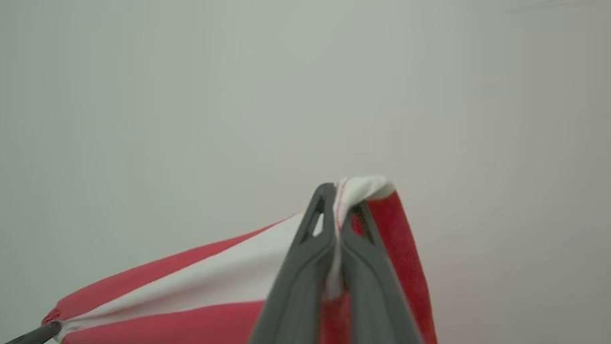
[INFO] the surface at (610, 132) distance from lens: 24 cm
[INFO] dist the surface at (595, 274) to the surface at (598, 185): 8 cm
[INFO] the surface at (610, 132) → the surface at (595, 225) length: 8 cm
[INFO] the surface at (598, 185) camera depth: 25 cm
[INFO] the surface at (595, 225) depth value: 25 cm
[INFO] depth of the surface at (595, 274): 26 cm
